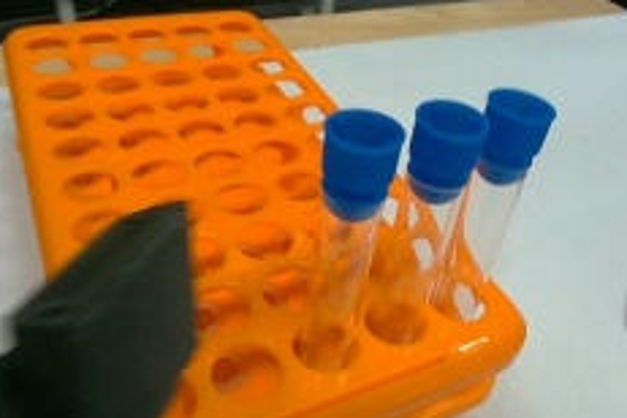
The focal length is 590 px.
<question>If an object sitting exactly at the photo's centre swapped places with the blue stopper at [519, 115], which way would the blue stopper move, left or right?
A) right
B) left</question>
<answer>B)</answer>
<question>If the blue stopper were pushed directly away from the centre of the photo, which way would it move in the image, right or left?
A) right
B) left</question>
<answer>A)</answer>
